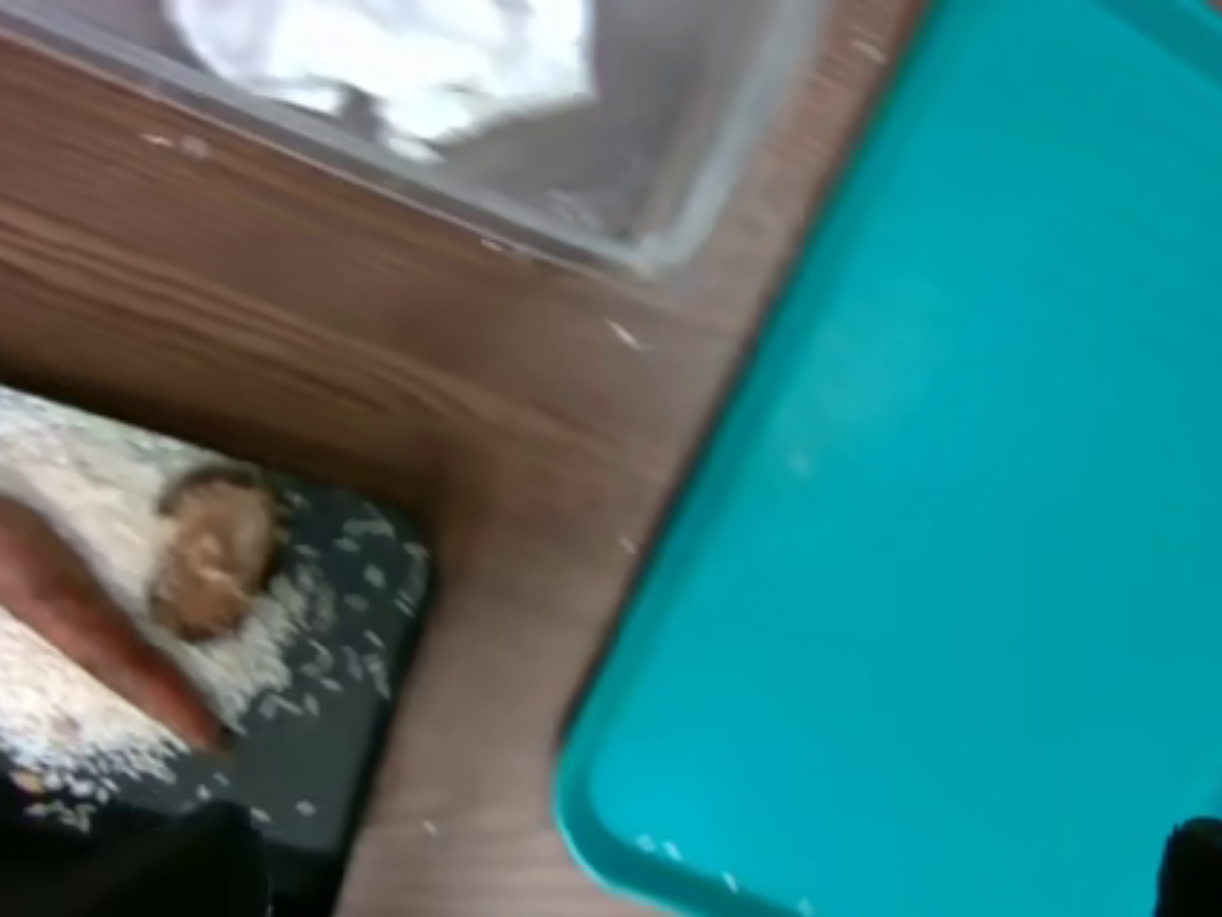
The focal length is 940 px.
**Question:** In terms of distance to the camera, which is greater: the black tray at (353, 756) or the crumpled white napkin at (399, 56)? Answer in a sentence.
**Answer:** Between the black tray at (353, 756) and the crumpled white napkin at (399, 56), the greater distance from the camera belongs to the black tray.

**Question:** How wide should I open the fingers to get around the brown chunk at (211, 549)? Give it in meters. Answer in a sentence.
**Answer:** A gripper closing on the brown chunk at (211, 549) needs an opening of about 0.035m.

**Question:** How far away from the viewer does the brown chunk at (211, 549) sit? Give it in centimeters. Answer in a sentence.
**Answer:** The brown chunk at (211, 549) appears at a camera distance of 32.8cm.

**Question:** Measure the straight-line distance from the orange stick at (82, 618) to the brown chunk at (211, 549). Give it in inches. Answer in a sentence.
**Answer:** The brown chunk at (211, 549) lies at a distance from the orange stick at (82, 618) of about 2.1in.

